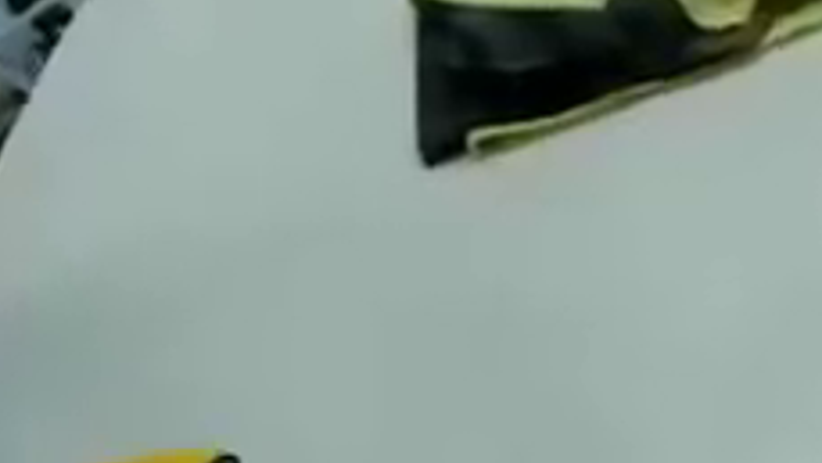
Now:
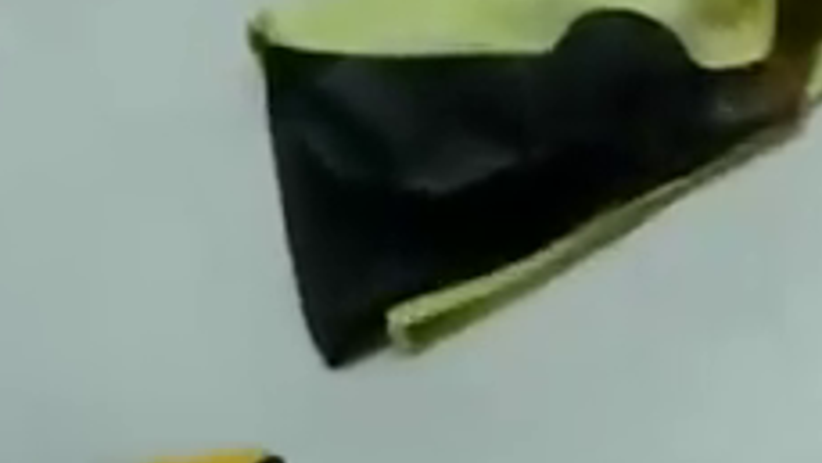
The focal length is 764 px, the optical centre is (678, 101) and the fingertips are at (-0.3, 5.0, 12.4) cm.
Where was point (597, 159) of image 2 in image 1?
[609, 64]
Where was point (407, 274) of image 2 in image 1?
[484, 114]
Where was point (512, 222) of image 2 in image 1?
[553, 94]
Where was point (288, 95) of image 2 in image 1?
[430, 26]
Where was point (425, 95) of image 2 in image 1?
[520, 25]
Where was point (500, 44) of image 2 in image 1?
[574, 2]
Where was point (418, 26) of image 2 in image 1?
out of view
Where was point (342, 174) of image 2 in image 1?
[456, 65]
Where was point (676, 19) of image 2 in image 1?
out of view
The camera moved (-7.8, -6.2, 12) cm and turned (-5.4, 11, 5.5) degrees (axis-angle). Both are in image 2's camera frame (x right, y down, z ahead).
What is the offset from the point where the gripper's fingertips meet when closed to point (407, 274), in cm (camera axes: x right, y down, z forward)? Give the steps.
Same point in image 1: (484, 114)
Lens distortion: large, but it mostly cancels out here
With the camera's turn undone = (484, 114) rotated by (5.4, -11, -5.5) degrees = (316, 67)
Parallax in y = 67 - 274 = -207 px
Pixels from centre = 67 - 101 = -34 px
Depth = (focal length × move down - pixels from centre × move ahead) / parallax = (764 × (-6.2) - (-34) × 12) / (-207) = (-4736.8 - (-408)) / (-207) = -4328.8 / (-207) = 20.9 cm
Right of the camera ≈ -7.9 cm
Down from the camera ≈ 5.0 cm
Offset = (right, down, depth) - fingertips = (-7.9, 5.0, 20.9) - (-0.3, 5.0, 12.4) = (-7.6, 0.0, 8.5) cm
Would the fingertips close on that exact spot? no
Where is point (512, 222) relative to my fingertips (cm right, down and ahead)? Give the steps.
Same point in image 1: (553, 94)
Lens distortion: small
With the camera's turn undone = (553, 94) rotated by (5.4, -11, -5.5) degrees = (391, 39)
Parallax in y = 39 - 222 = -183 px
Pixels from centre = 39 - 101 = -62 px
Depth = (focal length × move down - pixels from centre × move ahead) / parallax = (764 × (-6.2) - (-62) × 12) / (-183) = (-4736.8 - (-744)) / (-183) = -3992.8 / (-183) = 21.8 cm
Right of the camera ≈ -4.9 cm
Down from the camera ≈ 3.6 cm
Offset = (right, down, depth) - fingertips = (-4.9, 3.6, 21.8) - (-0.3, 5.0, 12.4) = (-4.6, -1.4, 9.4) cm
Would the fingertips close on that exact spot? no
